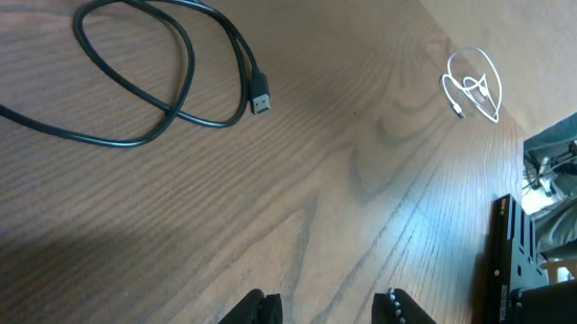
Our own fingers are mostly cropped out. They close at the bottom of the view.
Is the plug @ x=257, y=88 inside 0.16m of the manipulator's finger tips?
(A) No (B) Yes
A
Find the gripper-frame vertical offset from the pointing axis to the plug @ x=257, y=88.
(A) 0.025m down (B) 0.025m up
B
